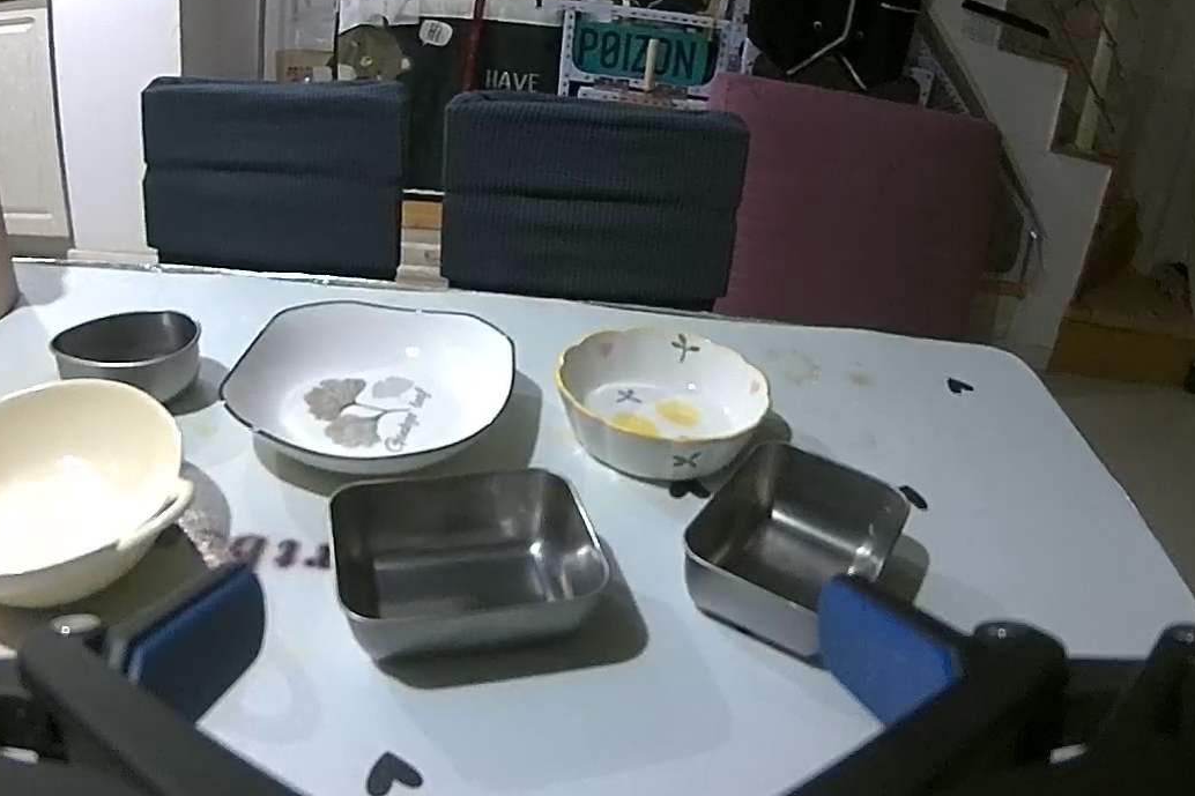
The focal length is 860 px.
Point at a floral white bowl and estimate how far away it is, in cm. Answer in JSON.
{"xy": [355, 389], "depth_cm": 63.3}
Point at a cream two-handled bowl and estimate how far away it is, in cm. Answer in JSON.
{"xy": [39, 493], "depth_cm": 49.3}
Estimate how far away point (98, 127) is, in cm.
222.5
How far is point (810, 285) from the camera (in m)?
2.11
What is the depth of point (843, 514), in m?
0.53
